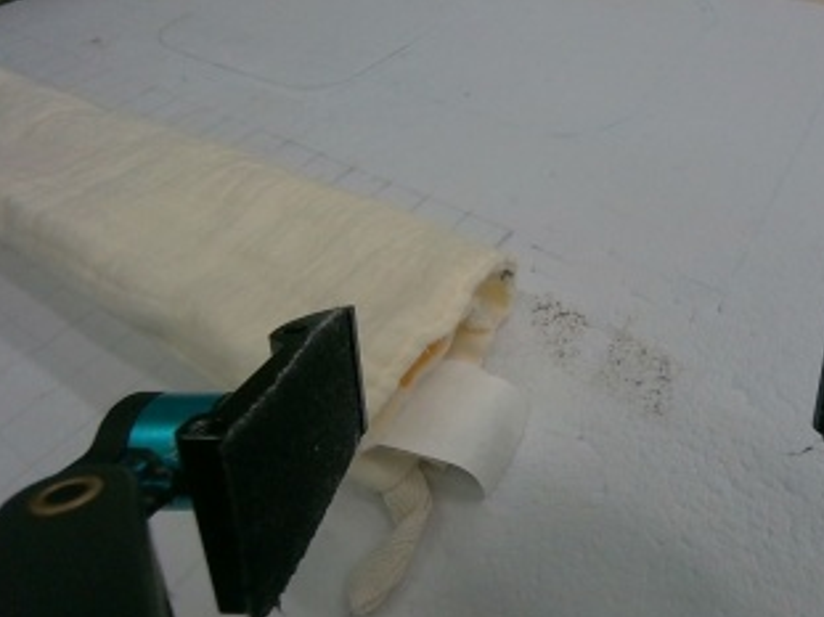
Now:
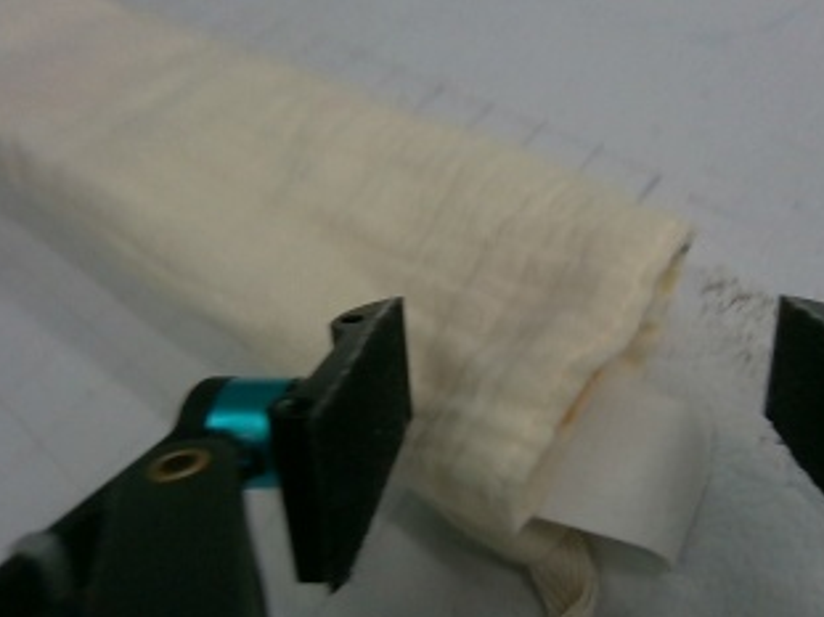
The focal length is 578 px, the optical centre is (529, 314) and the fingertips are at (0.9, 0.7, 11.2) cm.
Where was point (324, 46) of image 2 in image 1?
[261, 136]
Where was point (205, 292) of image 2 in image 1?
[145, 298]
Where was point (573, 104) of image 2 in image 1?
[454, 180]
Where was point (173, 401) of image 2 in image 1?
[106, 409]
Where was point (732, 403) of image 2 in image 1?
[547, 386]
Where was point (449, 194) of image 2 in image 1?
[337, 234]
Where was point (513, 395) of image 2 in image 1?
[372, 355]
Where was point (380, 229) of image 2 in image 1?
[282, 255]
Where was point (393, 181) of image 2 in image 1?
[298, 226]
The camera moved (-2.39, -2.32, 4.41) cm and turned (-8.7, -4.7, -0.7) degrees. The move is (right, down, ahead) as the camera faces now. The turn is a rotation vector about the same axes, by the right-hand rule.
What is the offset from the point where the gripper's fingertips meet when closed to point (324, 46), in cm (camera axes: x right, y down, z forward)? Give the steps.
In image 1: (261, 136)
Lens distortion: small
With the camera's turn undone = (261, 136) rotated by (8.7, 4.7, 0.7) degrees = (305, 39)
Parallax in x = 305 − 324 = -19 px
Pixels from centre = 305 − 529 = -224 px
Depth = (focal length × move right − pixels from centre × move ahead) / parallax = (578 × (-2.39) − (-224) × 4.41) / (-19) = (-1381.42 − (-987.84)) / (-19) = -393.58 / (-19) = 20.7 cm
Right of the camera = (x − centre x) × depth / focal length = (324 − 529) × 20.7 / 578 = -7.3 cm
Down from the camera = (y − centre y) × depth / focal length = (46 − 314) × 20.7 / 578 = -9.6 cm
Offset = (right, down, depth) − fingertips = (-7.3, -9.6, 20.7) − (0.9, 0.7, 11.2) = (-8.2, -10.3, 9.5) cm
Would closing now pinch that exact spot? no
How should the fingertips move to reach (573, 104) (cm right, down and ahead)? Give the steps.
In image 1: (454, 180)
Lens distortion: small
With the camera's turn undone = (454, 180) rotated by (8.7, 4.7, 0.7) degrees = (502, 84)
Parallax in x = 502 − 573 = -71 px
Pixels from centre = 502 − 529 = -27 px
Depth = (focal length × move right − pixels from centre × move ahead) / parallax = (578 × (-2.39) − (-27) × 4.41) / (-71) = (-1381.42 − (-119.07)) / (-71) = -1262.35 / (-71) = 17.8 cm
Right of the camera = (x − centre x) × depth / focal length = (573 − 529) × 17.8 / 578 = 1.4 cm
Down from the camera = (y − centre y) × depth / focal length = (104 − 314) × 17.8 / 578 = -6.5 cm
Offset = (right, down, depth) − fingertips = (1.4, -6.5, 17.8) − (0.9, 0.7, 11.2) = (0.5, -7.2, 6.6) cm
Would closing now pinch that exact spot? no
